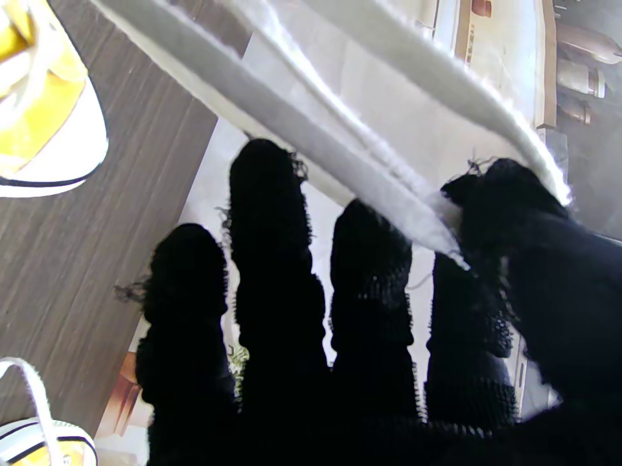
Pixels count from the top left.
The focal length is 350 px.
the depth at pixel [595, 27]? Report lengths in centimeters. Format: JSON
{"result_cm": 69}

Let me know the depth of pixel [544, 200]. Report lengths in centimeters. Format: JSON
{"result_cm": 7}

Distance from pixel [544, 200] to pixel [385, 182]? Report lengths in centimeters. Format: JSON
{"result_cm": 4}

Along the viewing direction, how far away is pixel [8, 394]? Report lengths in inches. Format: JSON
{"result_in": 10}

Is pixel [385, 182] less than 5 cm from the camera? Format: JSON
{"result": false}

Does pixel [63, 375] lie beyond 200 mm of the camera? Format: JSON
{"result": true}

